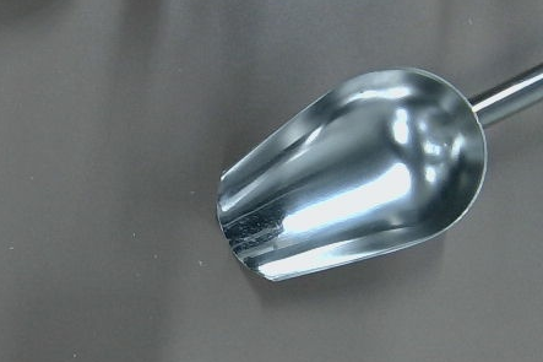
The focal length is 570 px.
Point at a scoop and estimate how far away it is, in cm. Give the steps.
Position in the image: (356, 178)
Endpoints: (383, 71), (427, 238)
Apparent size = √((427 - 383)² + (238 - 71)²) = 173 px
Real size ≈ 9.7 cm
Depth = focal length · real size / apparent size = 570 · 9.7 / 173 = 32.0 cm
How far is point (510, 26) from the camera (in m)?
0.360
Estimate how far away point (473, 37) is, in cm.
35.9
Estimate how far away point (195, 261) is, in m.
0.347
